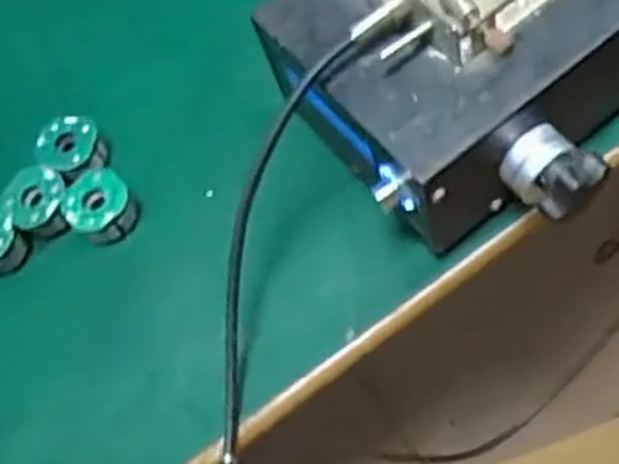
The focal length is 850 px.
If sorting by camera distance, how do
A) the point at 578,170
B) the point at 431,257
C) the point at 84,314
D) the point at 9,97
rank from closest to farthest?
the point at 578,170
the point at 431,257
the point at 84,314
the point at 9,97

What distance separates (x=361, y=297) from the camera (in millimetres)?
382

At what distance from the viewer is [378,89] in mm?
338

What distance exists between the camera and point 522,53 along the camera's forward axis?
32.9 centimetres

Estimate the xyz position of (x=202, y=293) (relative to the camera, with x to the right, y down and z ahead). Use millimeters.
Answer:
(-51, 29, 404)

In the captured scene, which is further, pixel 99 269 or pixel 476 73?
pixel 99 269

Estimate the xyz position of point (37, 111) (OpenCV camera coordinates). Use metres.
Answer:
(-0.149, -0.066, 0.469)

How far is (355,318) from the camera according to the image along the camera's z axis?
379 millimetres

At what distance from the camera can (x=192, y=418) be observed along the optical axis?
375 millimetres

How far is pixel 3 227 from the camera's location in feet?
1.361

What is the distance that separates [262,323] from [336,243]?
0.050m

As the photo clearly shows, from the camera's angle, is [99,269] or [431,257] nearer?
[431,257]

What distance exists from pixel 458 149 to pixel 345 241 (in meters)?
0.093

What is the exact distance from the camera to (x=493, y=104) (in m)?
0.321

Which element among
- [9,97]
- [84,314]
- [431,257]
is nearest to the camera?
[431,257]

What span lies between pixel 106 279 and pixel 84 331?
0.089ft

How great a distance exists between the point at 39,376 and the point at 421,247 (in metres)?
0.191

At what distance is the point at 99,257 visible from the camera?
0.423m

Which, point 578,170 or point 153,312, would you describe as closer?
point 578,170

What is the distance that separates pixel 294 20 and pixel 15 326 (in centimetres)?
20.3

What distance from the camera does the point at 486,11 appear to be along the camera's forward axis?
0.337 m

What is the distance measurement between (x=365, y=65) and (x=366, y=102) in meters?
0.018

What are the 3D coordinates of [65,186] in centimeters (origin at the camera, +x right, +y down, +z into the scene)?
(-11.9, -2.2, 41.7)
